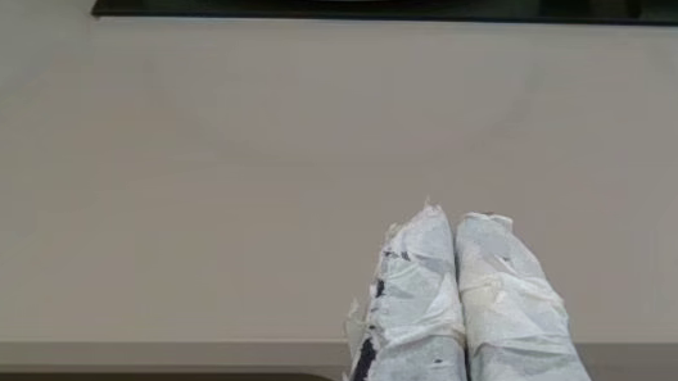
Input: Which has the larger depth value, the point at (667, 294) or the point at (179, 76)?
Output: the point at (179, 76)
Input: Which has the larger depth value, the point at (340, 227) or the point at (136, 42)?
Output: the point at (136, 42)
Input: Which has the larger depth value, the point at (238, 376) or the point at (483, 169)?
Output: the point at (483, 169)
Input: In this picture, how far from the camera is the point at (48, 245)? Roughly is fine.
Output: about 380 mm
